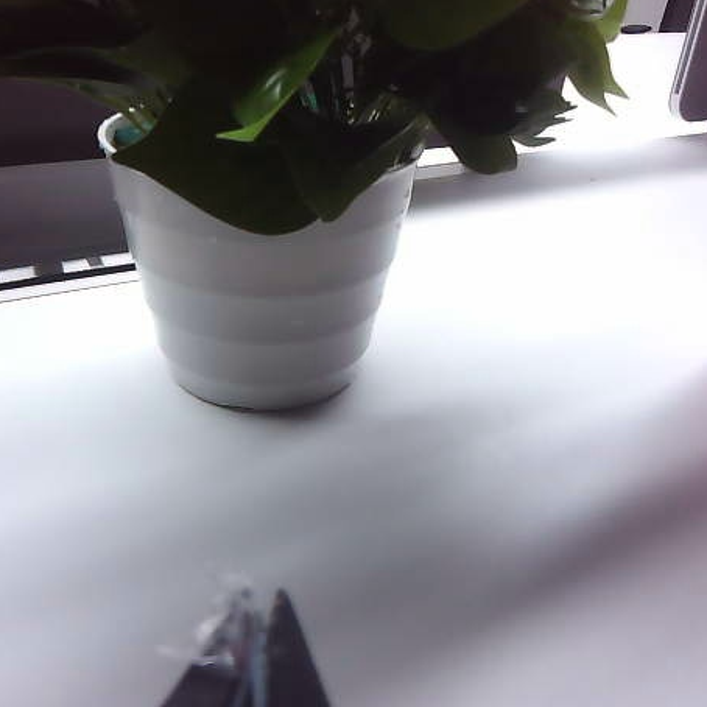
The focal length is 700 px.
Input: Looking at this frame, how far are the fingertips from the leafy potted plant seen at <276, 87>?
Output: Close to 151 mm.
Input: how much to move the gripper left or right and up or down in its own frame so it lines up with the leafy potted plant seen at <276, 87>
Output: Shift 7 mm to the left and 43 mm up.
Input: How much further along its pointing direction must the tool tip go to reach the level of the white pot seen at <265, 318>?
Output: 235 mm ahead.
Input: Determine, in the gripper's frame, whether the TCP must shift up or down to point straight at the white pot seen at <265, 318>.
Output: To aim directly at the white pot seen at <265, 318>, the end effector must shift, in its own frame, down.
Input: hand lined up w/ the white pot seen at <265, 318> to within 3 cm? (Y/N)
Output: N.
